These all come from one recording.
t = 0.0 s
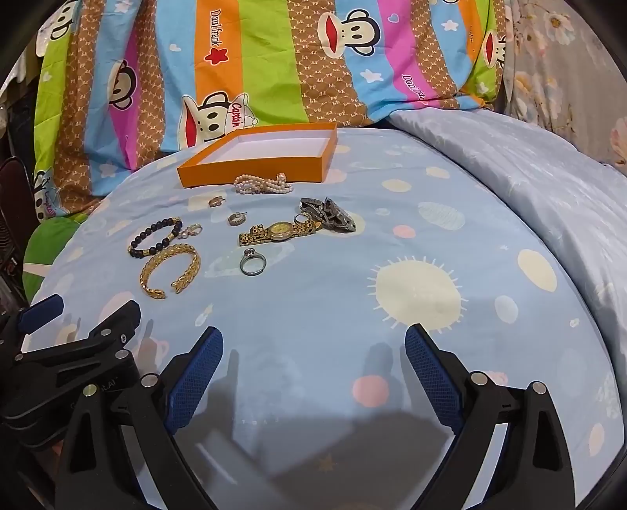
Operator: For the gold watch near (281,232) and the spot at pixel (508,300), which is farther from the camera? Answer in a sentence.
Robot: Of the gold watch near (281,232) and the spot at pixel (508,300), the one farther from the camera is the gold watch near (281,232).
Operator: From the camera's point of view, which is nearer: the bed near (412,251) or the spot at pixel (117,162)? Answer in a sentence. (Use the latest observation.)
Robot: The bed near (412,251) and the spot at pixel (117,162) differ in depth, and the closer of them is the bed near (412,251).
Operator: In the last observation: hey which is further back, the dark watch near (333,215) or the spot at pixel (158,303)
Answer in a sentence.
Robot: As for the dark watch near (333,215) and the spot at pixel (158,303), the farther away is the dark watch near (333,215).
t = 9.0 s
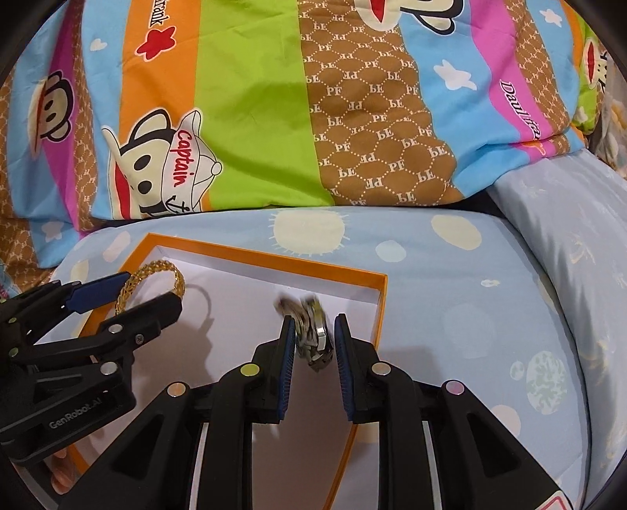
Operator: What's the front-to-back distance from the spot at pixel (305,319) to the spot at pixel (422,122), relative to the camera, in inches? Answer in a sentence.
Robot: Depth-wise, the spot at pixel (422,122) exceeds the spot at pixel (305,319) by 3.1 inches.
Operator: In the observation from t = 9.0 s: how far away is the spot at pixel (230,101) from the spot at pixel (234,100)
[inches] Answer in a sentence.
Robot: The spot at pixel (230,101) lies at a distance from the spot at pixel (234,100) of about 0.2 inches.
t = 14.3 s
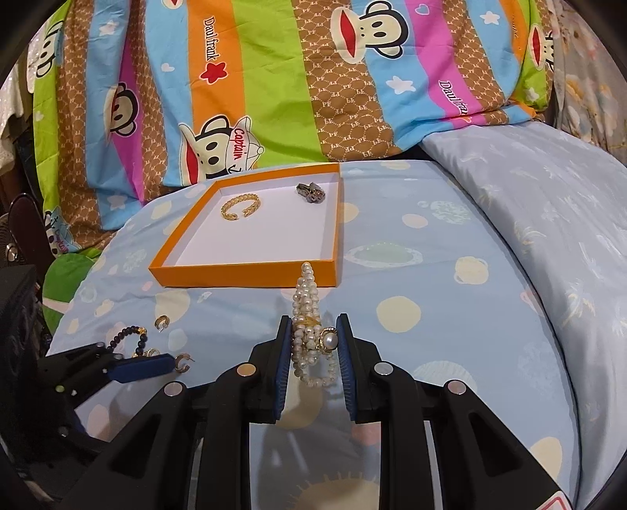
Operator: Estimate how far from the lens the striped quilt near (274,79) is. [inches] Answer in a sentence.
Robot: The striped quilt near (274,79) has a depth from the camera of 16.6 inches.
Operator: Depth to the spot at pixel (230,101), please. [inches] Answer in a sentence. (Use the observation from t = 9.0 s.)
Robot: The spot at pixel (230,101) has a depth from the camera of 9.2 inches.
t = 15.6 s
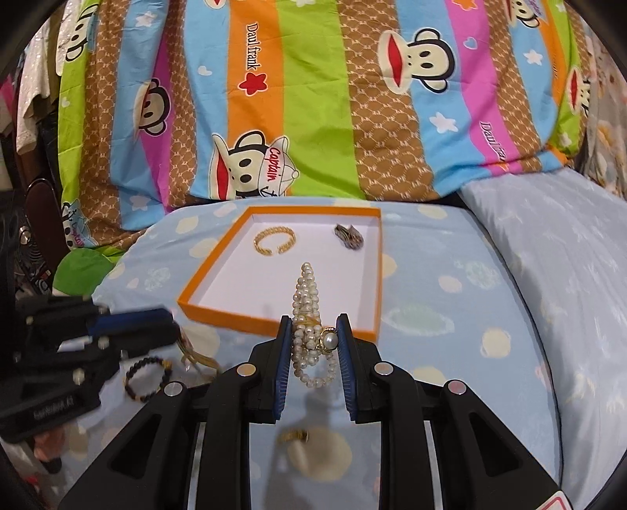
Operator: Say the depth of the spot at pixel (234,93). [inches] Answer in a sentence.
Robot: The range from the camera to the spot at pixel (234,93) is 17.2 inches.
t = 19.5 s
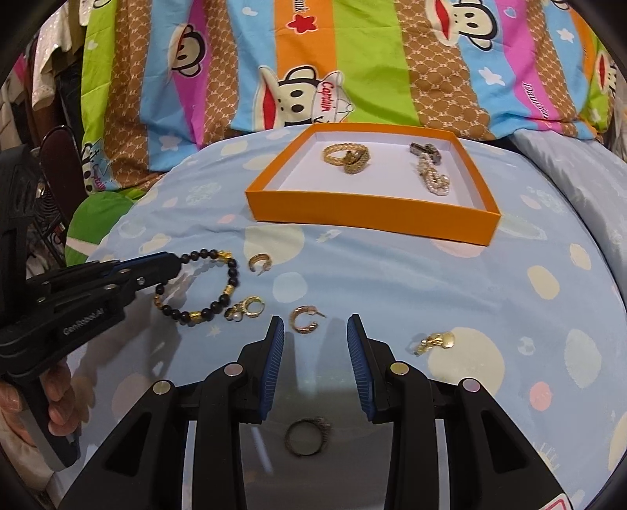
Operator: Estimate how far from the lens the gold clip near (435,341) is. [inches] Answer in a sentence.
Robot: The image puts the gold clip near (435,341) at a depth of 4.7 inches.
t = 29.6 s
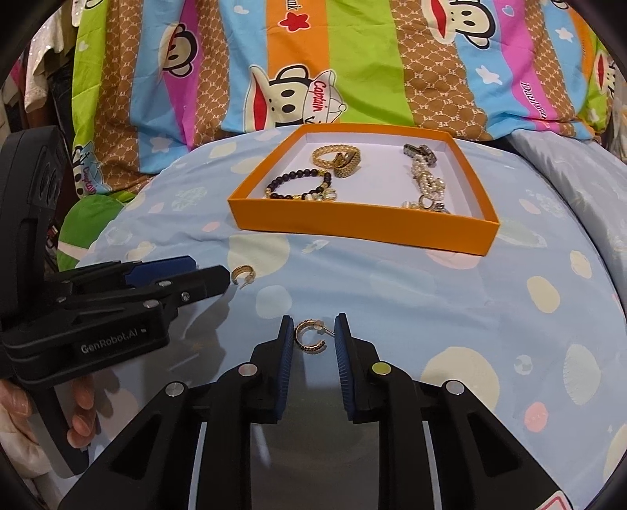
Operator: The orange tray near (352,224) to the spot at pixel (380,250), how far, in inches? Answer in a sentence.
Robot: From the orange tray near (352,224) to the spot at pixel (380,250) it is 1.1 inches.
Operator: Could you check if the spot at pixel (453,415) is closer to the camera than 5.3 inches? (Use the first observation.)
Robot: yes
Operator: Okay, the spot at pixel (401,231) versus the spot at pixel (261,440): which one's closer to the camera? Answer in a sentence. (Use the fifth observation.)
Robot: Out of the spot at pixel (401,231) and the spot at pixel (261,440), closest to the camera is the spot at pixel (261,440).
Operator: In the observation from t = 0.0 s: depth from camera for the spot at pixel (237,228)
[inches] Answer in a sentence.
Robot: The camera is separated from the spot at pixel (237,228) by 8.6 inches.
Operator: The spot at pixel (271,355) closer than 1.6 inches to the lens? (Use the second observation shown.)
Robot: no
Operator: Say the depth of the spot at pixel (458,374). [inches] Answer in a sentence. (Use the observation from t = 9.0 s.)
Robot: The depth of the spot at pixel (458,374) is 4.6 inches.
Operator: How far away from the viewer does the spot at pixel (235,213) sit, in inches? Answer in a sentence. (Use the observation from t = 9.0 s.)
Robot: The camera sees the spot at pixel (235,213) at a depth of 8.9 inches.
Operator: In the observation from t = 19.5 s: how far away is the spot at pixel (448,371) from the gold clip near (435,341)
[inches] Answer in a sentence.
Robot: The Euclidean distance from the gold clip near (435,341) to the spot at pixel (448,371) measures 0.7 inches.
